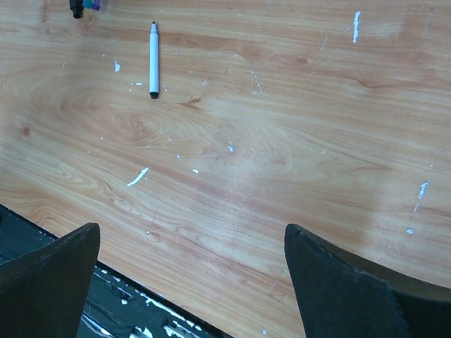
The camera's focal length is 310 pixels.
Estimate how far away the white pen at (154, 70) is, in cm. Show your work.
Physical size ≈ 8.6 cm
Edge pixels: (154, 21), (154, 98)
Apparent size = 98 − 21 = 77 px
Depth = focal length × physical size / apparent size = 310 × 8.6 / 77 = 34.6 cm
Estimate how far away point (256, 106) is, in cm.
29.0
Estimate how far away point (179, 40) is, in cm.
33.1
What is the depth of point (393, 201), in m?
0.239
